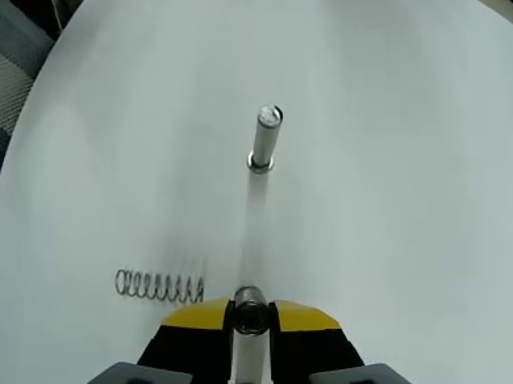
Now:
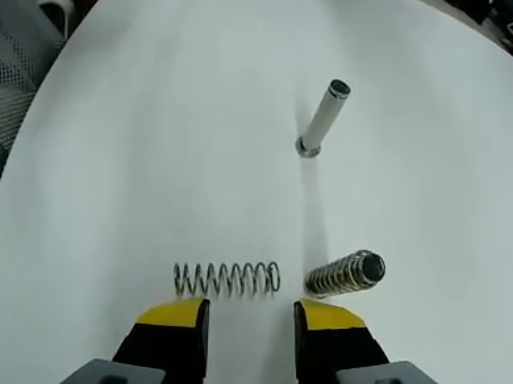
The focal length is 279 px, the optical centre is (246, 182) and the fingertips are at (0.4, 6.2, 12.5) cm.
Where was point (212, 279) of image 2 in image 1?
[151, 287]
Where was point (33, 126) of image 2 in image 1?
[24, 132]
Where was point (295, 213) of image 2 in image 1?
[235, 232]
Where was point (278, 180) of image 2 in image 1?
[224, 196]
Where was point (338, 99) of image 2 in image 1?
[271, 129]
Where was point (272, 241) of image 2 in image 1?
[208, 258]
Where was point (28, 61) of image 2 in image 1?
[21, 62]
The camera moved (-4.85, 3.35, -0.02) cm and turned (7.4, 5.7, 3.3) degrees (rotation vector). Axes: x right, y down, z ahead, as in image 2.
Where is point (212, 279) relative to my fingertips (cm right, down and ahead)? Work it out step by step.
In image 1: (151, 287)
Lens distortion: too large to triangulate
Depth ≈ 13.8 cm
Right of the camera ≈ -1.8 cm
Down from the camera ≈ 5.1 cm
From the fingertips = (right, down, depth) - fingertips = (-1.8, 5.1, 13.8) - (0.4, 6.2, 12.5) = (-2.2, -1.1, 1.3) cm
Between the fingers? maybe
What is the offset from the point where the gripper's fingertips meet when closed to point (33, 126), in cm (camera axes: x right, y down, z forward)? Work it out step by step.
In image 1: (24, 132)
Lens distortion: too large to triangulate
Depth ≈ 16.4 cm
Right of the camera ≈ -16.2 cm
Down from the camera ≈ -4.2 cm
From the fingertips = (right, down, depth) - fingertips = (-16.2, -4.2, 16.4) - (0.4, 6.2, 12.5) = (-16.6, -10.4, 3.9) cm
Between the fingers? no
